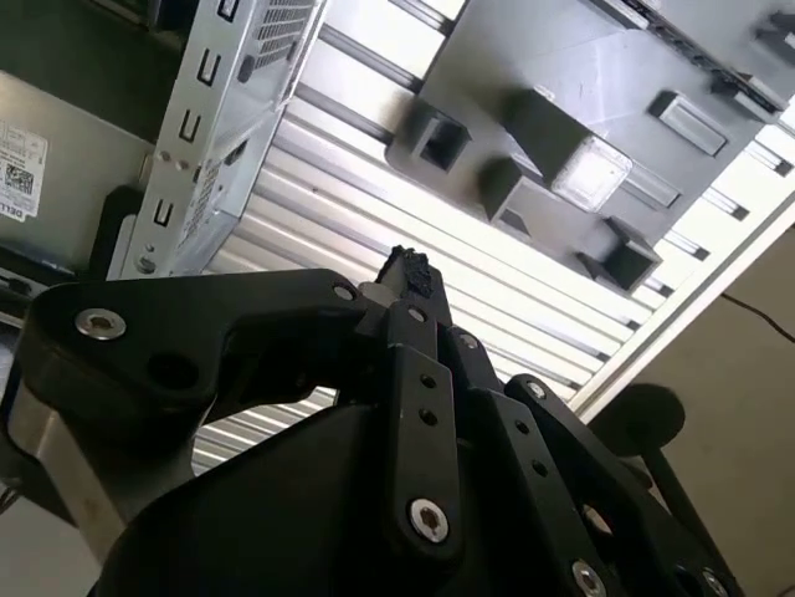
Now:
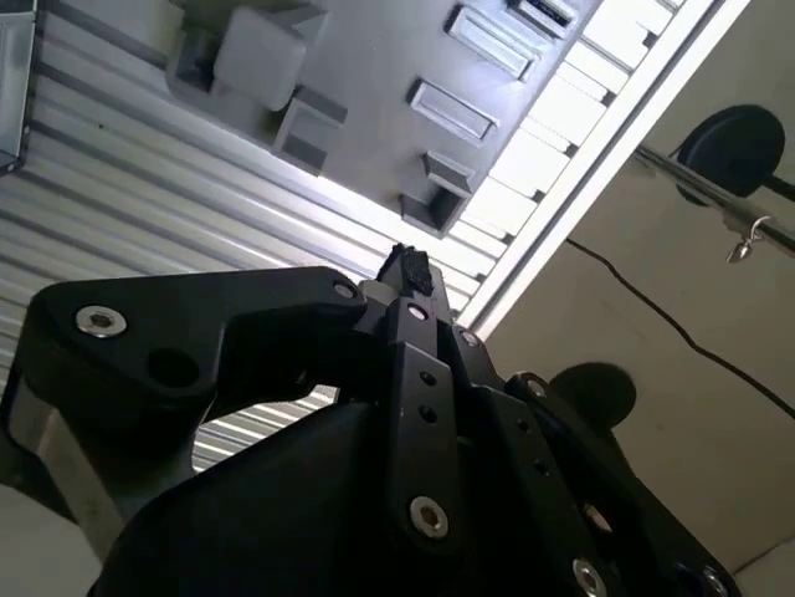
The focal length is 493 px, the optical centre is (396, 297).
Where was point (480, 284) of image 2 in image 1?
[633, 332]
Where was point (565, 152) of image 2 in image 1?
[735, 215]
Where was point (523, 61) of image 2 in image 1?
[721, 141]
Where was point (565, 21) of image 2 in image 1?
[774, 108]
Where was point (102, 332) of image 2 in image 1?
on the gripper
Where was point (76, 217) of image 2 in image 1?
[273, 268]
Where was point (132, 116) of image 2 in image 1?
[345, 181]
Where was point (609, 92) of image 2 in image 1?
[785, 163]
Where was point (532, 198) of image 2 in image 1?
[694, 255]
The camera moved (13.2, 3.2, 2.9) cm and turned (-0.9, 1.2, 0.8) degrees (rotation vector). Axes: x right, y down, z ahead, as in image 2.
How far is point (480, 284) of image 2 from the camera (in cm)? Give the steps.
Same point in image 1: (633, 332)
Lens distortion: small
Corrected for the turn = (633, 332) rotated by (0.9, -1.2, -0.8) degrees = (621, 321)
Disparity in x = 621 - 480 = 141 px
Pixels from centre = 621 - 396 = 225 px
Depth = (focal length * move right - pixels from centre * move ahead) / disparity = (493 * 13.2 - 225 * 2.9) / 141 = (6507.6 - 652.5) / 141 = 5855.1 / 141 = 41.5 cm
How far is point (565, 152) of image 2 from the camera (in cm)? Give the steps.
Same point in image 1: (735, 215)
Lens distortion: small
Corrected for the turn = (735, 215) rotated by (0.9, -1.2, -0.8) degrees = (720, 204)
Disparity in x = 720 - 565 = 155 px
Pixels from centre = 720 - 396 = 324 px
Depth = (focal length * move right - pixels from centre * move ahead) / disparity = (493 * 13.2 - 324 * 2.9) / 155 = (6507.6 - 939.6) / 155 = 5568 / 155 = 35.9 cm
